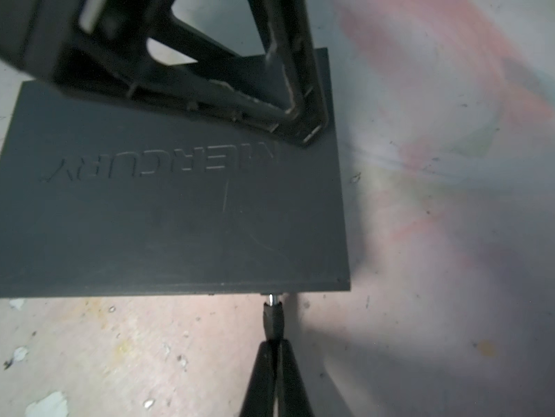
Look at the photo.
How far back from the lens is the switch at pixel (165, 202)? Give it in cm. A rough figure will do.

Around 10 cm

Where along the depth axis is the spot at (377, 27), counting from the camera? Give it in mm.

Around 147 mm

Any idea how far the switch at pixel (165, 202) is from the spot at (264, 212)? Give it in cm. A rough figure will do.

Around 5 cm

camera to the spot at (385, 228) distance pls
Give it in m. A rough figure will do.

Around 0.11 m

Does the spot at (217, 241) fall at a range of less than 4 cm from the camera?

No

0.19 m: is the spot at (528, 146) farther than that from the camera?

No

